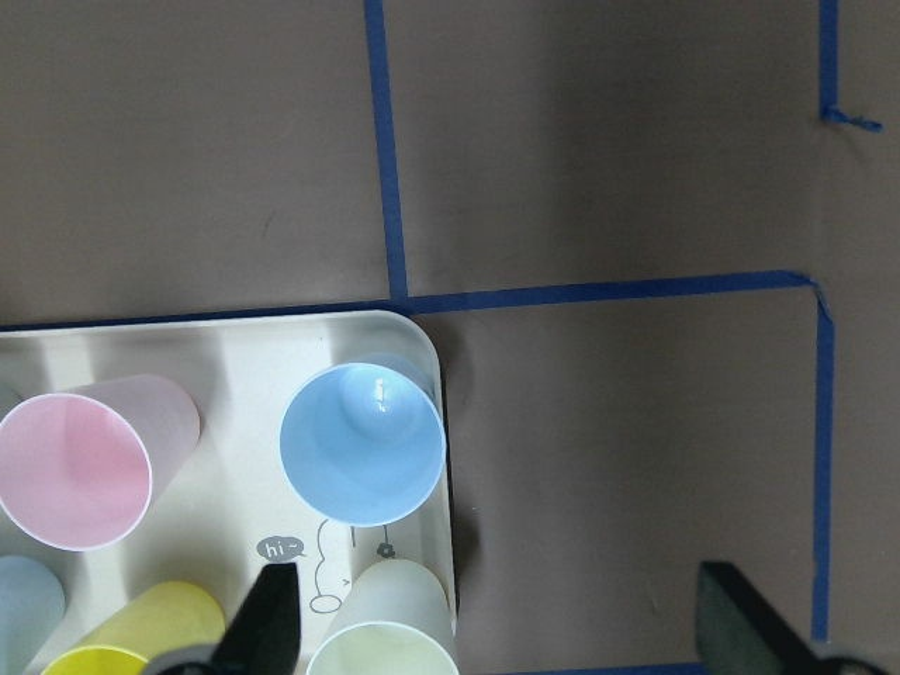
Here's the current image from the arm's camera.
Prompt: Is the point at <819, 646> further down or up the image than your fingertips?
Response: down

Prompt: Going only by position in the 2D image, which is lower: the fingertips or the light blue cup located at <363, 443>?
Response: the fingertips

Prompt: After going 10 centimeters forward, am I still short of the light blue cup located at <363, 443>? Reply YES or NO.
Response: YES

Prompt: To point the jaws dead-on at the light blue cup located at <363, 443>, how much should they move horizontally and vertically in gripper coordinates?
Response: left: 6.6 centimeters; down: 2.6 centimeters

